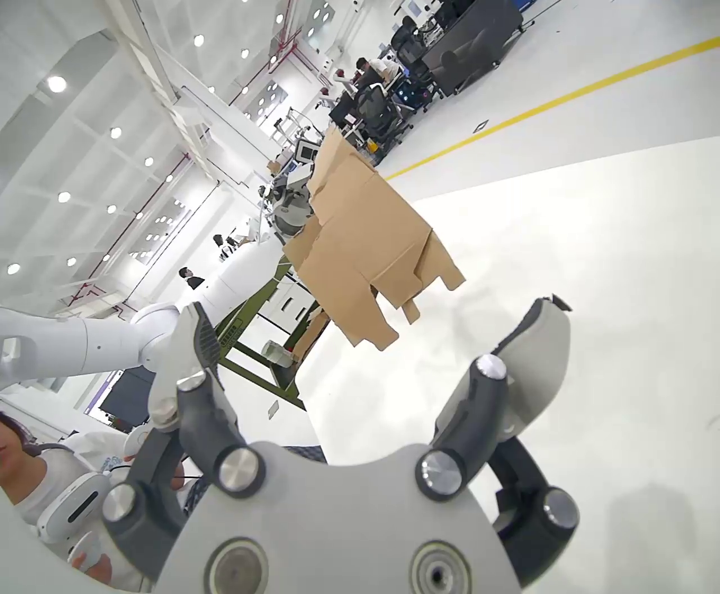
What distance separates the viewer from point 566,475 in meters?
0.207

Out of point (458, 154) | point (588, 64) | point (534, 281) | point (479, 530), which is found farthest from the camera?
point (458, 154)

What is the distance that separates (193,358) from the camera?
0.091m

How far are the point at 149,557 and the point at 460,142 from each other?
275.3 cm

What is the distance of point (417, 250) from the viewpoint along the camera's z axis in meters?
0.256

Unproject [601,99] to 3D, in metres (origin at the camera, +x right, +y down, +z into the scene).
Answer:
(1.298, -1.000, 1.265)

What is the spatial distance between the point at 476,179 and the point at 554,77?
3.235ft

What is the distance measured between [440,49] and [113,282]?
7161 mm

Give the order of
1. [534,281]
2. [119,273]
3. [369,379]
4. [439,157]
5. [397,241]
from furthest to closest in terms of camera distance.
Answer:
[119,273], [439,157], [369,379], [534,281], [397,241]

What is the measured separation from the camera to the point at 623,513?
0.167 m

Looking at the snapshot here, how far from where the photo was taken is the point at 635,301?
9.37 inches

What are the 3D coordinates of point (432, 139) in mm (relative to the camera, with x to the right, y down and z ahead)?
(854, -1644, 2890)

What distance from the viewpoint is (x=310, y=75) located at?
5.598 metres

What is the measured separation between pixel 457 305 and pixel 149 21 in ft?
18.711

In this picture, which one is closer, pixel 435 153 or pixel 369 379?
pixel 369 379

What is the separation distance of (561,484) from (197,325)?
0.969 ft

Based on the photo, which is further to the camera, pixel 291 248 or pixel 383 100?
pixel 383 100

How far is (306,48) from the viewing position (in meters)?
5.381

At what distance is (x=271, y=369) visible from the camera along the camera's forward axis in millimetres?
1239

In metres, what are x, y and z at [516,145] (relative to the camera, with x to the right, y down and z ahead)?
(1.026, -0.911, 1.640)

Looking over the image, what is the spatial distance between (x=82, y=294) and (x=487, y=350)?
767.3cm

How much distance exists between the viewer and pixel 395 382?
0.423m

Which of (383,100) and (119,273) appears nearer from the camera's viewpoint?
(383,100)
